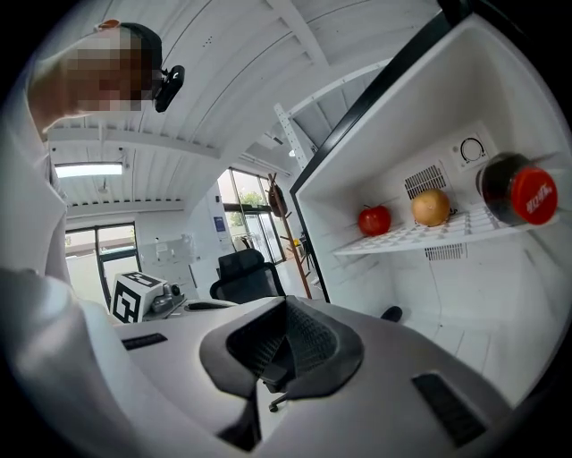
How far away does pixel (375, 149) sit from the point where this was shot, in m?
I'd say 0.171 m.
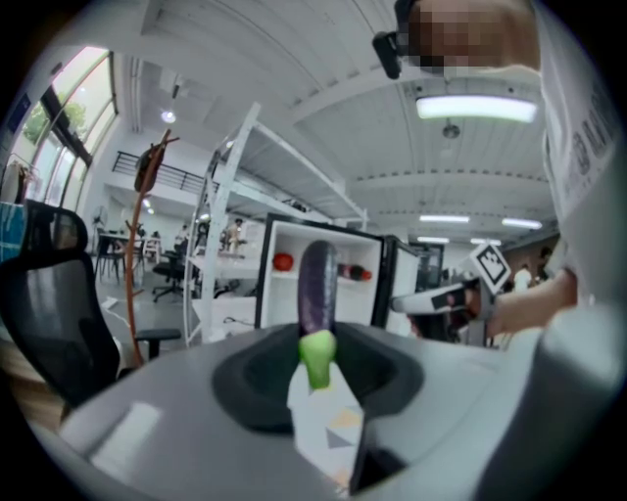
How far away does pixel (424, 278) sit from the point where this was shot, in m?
I'd say 5.025 m.
